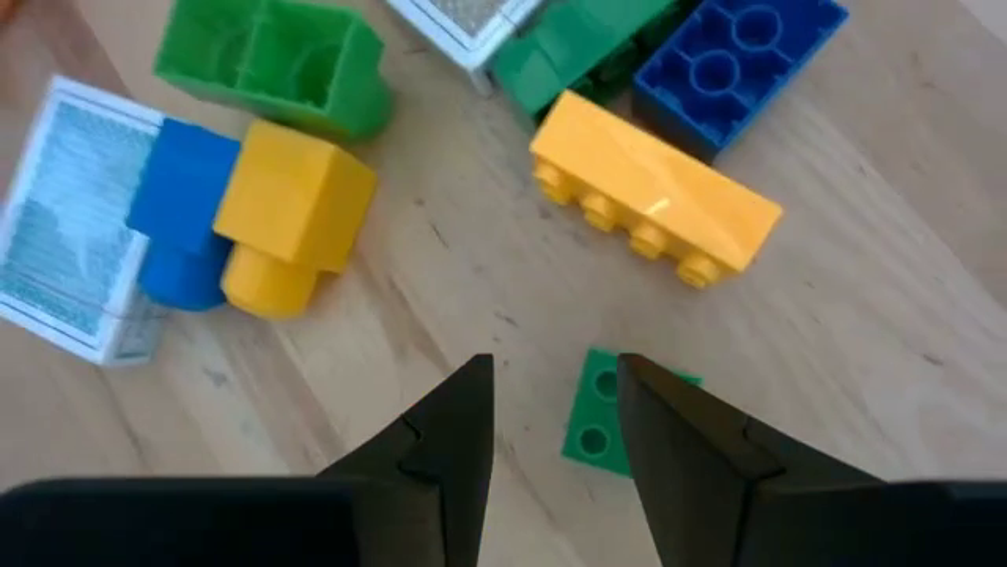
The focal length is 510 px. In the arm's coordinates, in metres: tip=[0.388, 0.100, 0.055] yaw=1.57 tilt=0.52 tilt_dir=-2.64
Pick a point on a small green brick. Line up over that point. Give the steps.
Small green brick: pixel (603, 415)
Going straight down, the gripper lands at: (578, 362)
Offset right in the picture: about 0.008 m
Offset up in the picture: about -0.014 m
Picture right, in the arm's axes = (cos(yaw), sin(yaw)) = (cos(1.57), sin(1.57)) = (0.001, 1.000)
Picture up, in the arm's axes = (-sin(yaw), cos(yaw)) = (-1.000, 0.001)
Move = offset right * picture right + offset up * picture up = 0.008 * (0.001, 1.000) + (-0.014) * (-1.000, 0.001) = (0.014, 0.008) m
Goal = tip + move = (0.388, 0.100) + (0.014, 0.008) = (0.402, 0.108) m
Length of the move = sqrt(0.014^2 + 0.008^2) = 0.016 m
Already lined up (within 0.02 m)? 0.016 < 0.02, so yes
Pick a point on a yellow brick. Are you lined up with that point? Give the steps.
Yellow brick: pixel (653, 181)
Going straight down, the gripper lands at: (578, 362)
Offset right in the picture: about 0.022 m
Offset up in the picture: about 0.047 m
Picture right, in the arm's axes = (cos(yaw), sin(yaw)) = (cos(1.57), sin(1.57)) = (0.001, 1.000)
Picture up, in the arm's axes = (-sin(yaw), cos(yaw)) = (-1.000, 0.001)
Move = offset right * picture right + offset up * picture up = 0.022 * (0.001, 1.000) + 0.047 * (-1.000, 0.001) = (-0.047, 0.022) m
Goal = tip + move = (0.388, 0.100) + (-0.047, 0.022) = (0.341, 0.122) m
Length of the move = sqrt((-0.047)^2 + 0.022^2) = 0.052 m
Lined up (within 0.02 m)? 0.052 >= 0.02, so no
